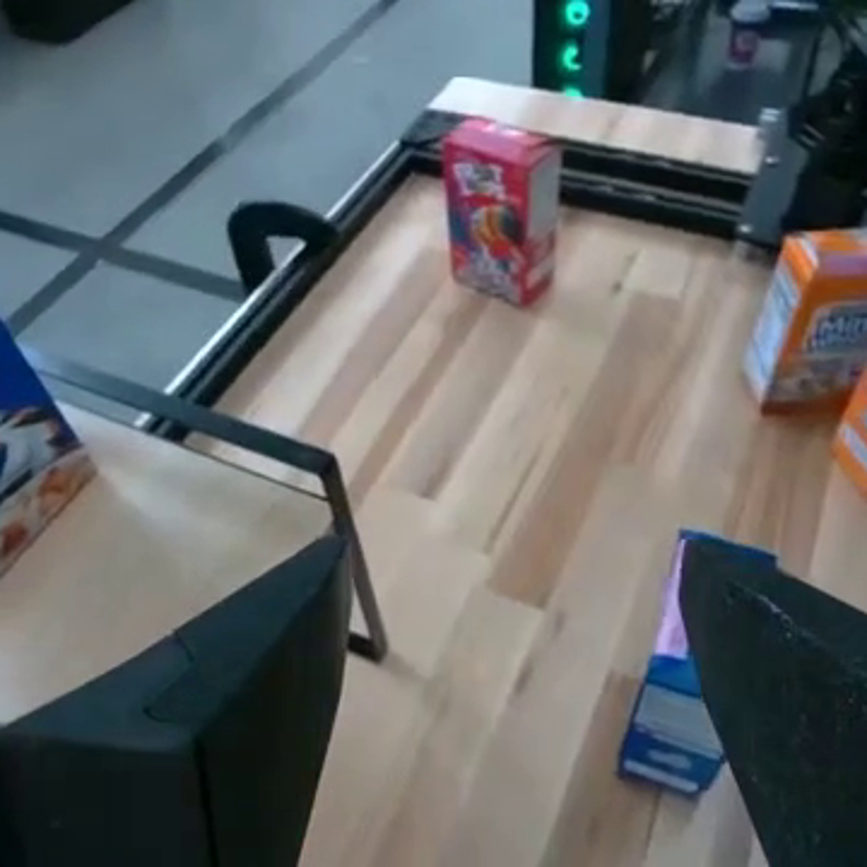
Q1. From what you can see, is the red box at column 502, row 160 narrow enough to fit between fingers opened to 2 inches?
A1. No

Q2. The red box at column 502, row 160 stays put; if you carried the orange cereal box at column 853, row 273 there, would you move it right or left across the image?
A2. Left

Q3. The blue box at column 673, row 750 is the goal: which vertical direction on screen gets the orange cereal box at column 853, row 273 there?
A3. Down

Q4. Does the red box at column 502, row 160 lie closer to the camera than the blue box at column 673, row 750, or farther from it?
A4. Farther

Q5. The blue box at column 673, row 750 remains still. In the picture, must the red box at column 502, row 160 travel down or up to get to it?
A5. Down

Q6. Horizontally in the photo, is the path from the orange cereal box at column 853, row 273 to the blue box at column 673, row 750 to the right or to the left?
A6. Left

